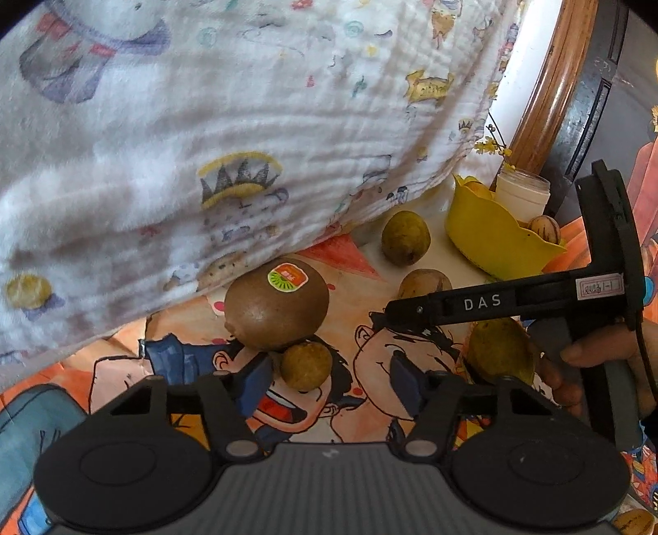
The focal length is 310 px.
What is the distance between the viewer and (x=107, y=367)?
4.65 inches

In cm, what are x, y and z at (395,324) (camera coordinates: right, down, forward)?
(4.7, 2.9, 22.4)

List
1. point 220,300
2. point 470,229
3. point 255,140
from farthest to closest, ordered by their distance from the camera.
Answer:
point 470,229, point 220,300, point 255,140

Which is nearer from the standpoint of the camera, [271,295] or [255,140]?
[255,140]

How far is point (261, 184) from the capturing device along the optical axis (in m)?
0.107

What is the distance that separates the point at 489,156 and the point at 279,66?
1.681 feet

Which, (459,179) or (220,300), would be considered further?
(459,179)

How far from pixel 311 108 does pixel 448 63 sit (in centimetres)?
12.4

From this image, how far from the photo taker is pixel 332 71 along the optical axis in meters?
0.093

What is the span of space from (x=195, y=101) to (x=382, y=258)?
268mm

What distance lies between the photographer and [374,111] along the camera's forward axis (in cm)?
13.0

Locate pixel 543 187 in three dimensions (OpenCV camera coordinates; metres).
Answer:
(0.298, -0.138, 0.336)

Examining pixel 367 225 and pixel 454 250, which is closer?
pixel 367 225

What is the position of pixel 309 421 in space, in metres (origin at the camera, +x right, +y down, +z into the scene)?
(-0.012, 0.071, 0.149)

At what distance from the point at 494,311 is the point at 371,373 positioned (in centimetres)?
8.8

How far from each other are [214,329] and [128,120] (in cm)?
13.4

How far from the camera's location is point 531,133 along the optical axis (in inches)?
16.66

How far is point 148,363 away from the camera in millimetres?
133

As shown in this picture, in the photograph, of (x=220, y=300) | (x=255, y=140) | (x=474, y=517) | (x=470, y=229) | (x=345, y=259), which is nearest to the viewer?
(x=474, y=517)

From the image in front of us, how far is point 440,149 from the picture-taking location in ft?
0.920

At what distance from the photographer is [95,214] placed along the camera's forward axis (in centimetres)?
6.0

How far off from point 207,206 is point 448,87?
0.185 meters

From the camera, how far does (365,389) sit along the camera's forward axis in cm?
17.9
